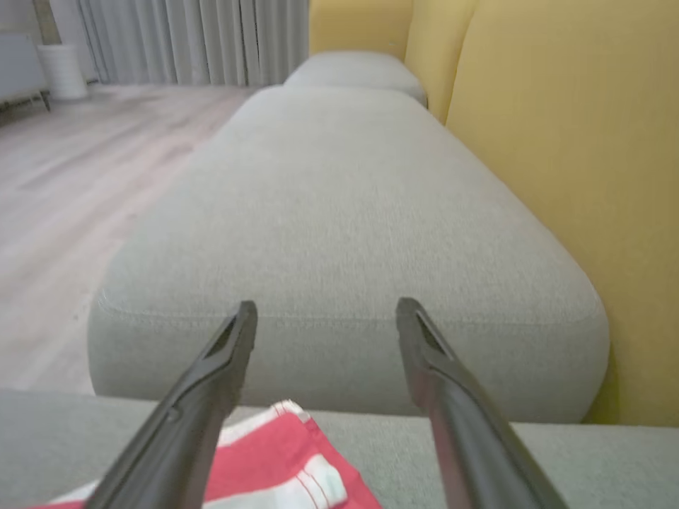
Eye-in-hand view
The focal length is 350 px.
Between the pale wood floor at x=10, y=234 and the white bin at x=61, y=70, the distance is 203.6 cm.
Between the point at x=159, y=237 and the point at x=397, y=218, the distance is 27.0 cm.
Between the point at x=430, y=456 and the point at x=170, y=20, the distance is 365.3 cm.
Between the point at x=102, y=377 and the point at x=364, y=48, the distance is 238.9 cm.
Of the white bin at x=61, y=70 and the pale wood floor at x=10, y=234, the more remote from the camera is the white bin.
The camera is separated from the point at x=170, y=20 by 287.4 cm.
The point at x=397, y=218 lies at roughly 41.4 cm from the camera.
